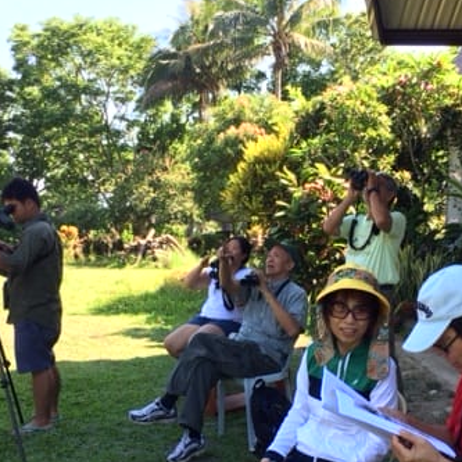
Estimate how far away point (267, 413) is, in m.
3.404
